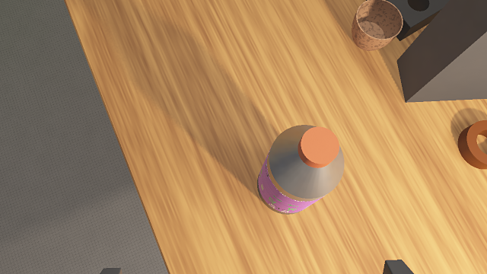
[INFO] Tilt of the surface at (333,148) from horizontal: 0 deg
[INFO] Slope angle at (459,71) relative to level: 90 deg
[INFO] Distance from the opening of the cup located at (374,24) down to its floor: 3.7cm
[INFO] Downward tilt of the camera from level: 72 deg
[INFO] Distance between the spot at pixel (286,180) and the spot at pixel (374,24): 29.4cm
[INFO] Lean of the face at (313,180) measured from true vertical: 33 deg
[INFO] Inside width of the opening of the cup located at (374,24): 5.5cm
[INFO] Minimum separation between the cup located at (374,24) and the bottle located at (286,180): 16.3cm
